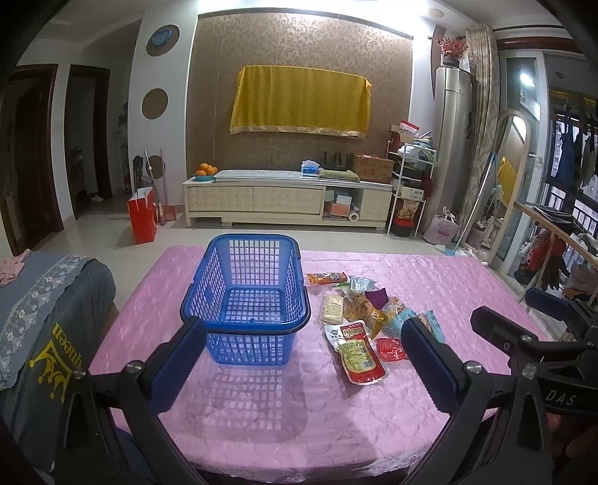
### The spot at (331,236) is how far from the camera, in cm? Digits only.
180.6

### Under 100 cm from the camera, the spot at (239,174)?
no

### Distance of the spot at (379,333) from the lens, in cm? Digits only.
42.9

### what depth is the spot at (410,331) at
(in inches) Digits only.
3.7

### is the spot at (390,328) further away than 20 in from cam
no

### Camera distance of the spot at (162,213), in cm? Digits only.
180.7

